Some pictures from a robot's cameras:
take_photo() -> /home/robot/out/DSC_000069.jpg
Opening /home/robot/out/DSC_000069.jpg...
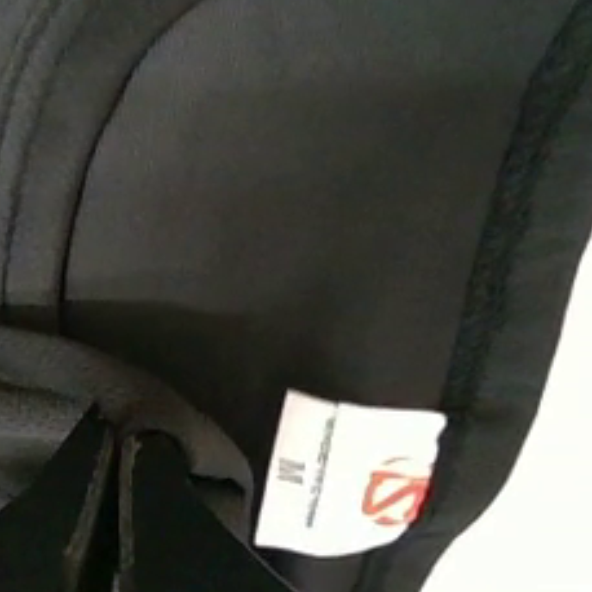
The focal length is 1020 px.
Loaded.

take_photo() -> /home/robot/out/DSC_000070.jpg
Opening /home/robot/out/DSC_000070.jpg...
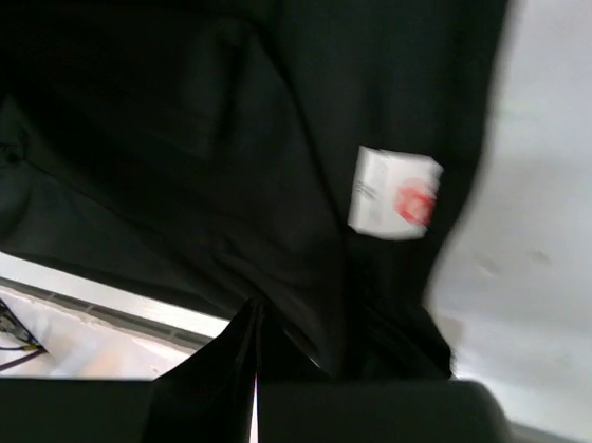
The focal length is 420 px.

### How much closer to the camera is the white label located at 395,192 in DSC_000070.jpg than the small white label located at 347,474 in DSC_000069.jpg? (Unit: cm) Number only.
2

